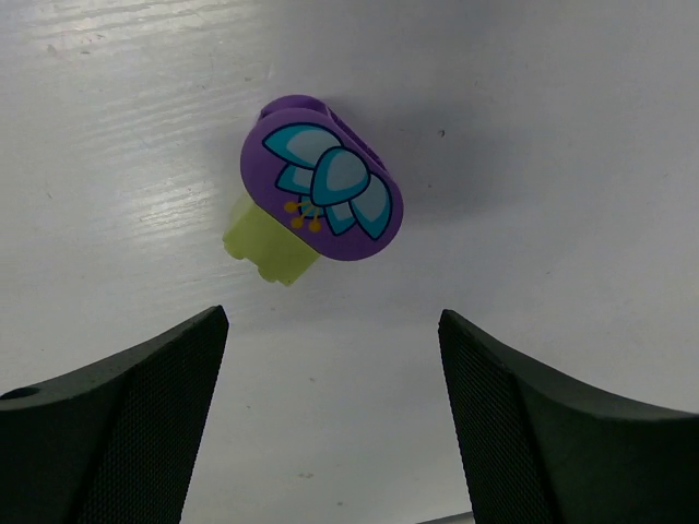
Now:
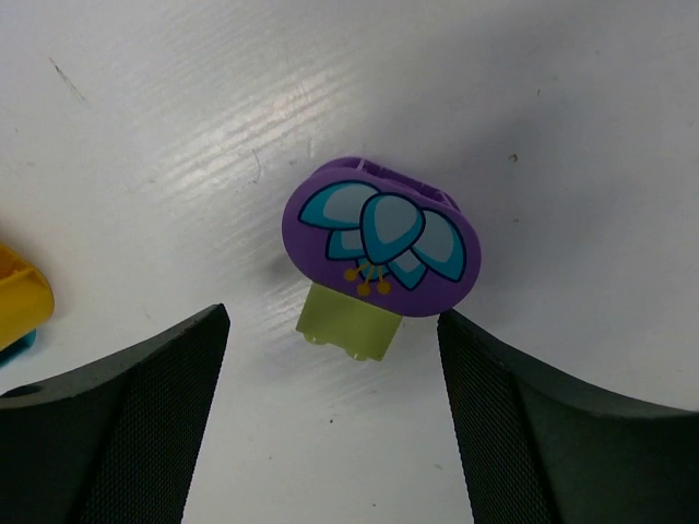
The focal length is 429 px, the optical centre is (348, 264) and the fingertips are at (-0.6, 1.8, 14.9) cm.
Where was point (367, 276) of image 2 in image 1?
[305, 212]
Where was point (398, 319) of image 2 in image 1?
[316, 256]
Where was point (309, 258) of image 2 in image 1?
[259, 181]
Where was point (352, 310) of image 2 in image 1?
[280, 237]
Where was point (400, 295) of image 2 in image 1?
[325, 236]
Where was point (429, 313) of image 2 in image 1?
[343, 259]
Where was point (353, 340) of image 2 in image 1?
[270, 262]
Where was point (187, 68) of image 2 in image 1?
out of view
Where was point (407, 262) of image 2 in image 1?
[342, 212]
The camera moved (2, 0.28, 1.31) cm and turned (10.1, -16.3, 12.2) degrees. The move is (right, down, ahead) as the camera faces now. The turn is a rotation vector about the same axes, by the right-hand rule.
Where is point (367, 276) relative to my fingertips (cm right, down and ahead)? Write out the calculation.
Same point in image 1: (305, 212)
Lens distortion: small
Without the rotation = (305, 212) rotated by (-10.1, 16.3, -12.2) degrees = (425, 285)
Shift in x = 425 - 367 = 58 px
Pixels from centre = 425 - 348 = 77 px
Depth = (focal length · move right - pixels from centre · move ahead) / shift = (429 · 2 - 77 · 1.31) / 58 = (858 - 100.87) / 58 = 757.13 / 58 = 13.1 cm
Right of the camera = (x - centre x) · depth / focal length = (367 - 348) · 13.1 / 429 = 0.6 cm
Down from the camera = (y - centre y) · depth / focal length = (276 - 264) · 13.1 / 429 = 0.4 cm
From the fingertips = (right, down, depth) - fingertips = (0.6, 0.4, 13.1) - (-0.6, 1.8, 14.9) = (1.2, -1.4, -1.8) cm
Is that point where the fingertips would close? no
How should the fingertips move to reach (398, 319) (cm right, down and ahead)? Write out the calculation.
Same point in image 1: (316, 256)
Lens distortion: small
Without the rotation = (316, 256) rotated by (-10.1, 16.3, -12.2) degrees = (447, 327)
Shift in x = 447 - 398 = 49 px
Pixels from centre = 447 - 348 = 99 px
Depth = (focal length · move right - pixels from centre · move ahead) / shift = (429 · 2 - 99 · 1.31) / 49 = (858 - 129.69) / 49 = 728.31 / 49 = 14.9 cm
Right of the camera = (x - centre x) · depth / focal length = (398 - 348) · 14.9 / 429 = 1.7 cm
Down from the camera = (y - centre y) · depth / focal length = (319 - 264) · 14.9 / 429 = 1.9 cm
From the fingertips = (right, down, depth) - fingertips = (1.7, 1.9, 14.9) - (-0.6, 1.8, 14.9) = (2.3, 0.1, 0.0) cm
Is that point where the fingertips would close? maybe
